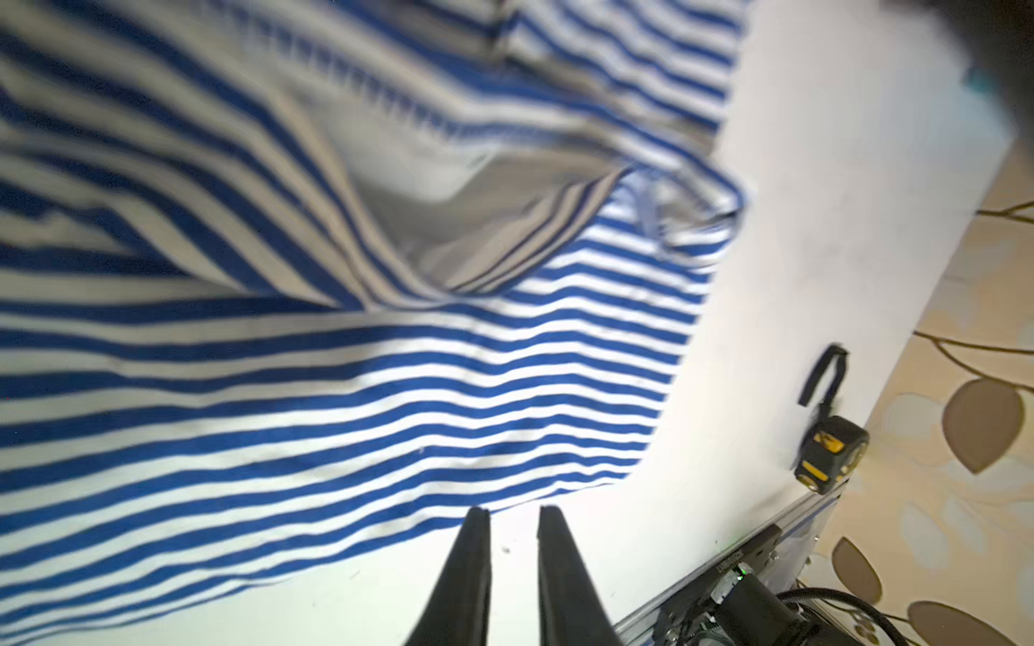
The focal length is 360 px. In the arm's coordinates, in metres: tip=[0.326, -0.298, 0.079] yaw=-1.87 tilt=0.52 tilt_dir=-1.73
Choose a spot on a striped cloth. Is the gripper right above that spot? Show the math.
Striped cloth: at (299, 339)
Spot straight below the gripper: (436, 407)
Error right in the picture ~ -0.040 m
Error up in the picture ~ 0.036 m
Picture right, in the arm's axes = (cos(yaw), sin(yaw)) = (cos(-1.87), sin(-1.87)) = (-0.295, -0.956)
Picture up, in the arm's axes = (-sin(yaw), cos(yaw)) = (0.956, -0.295)
Move = error right * picture right + error up * picture up = -0.040 * (-0.295, -0.956) + 0.036 * (0.956, -0.295) = (0.046, 0.028) m
Target = tip + move = (0.326, -0.298) + (0.046, 0.028) = (0.372, -0.270) m
Length of the move = sqrt(0.046**2 + 0.028**2) = 0.054 m
Lined up (within 0.02 m)? 0.054 >= 0.02, so no
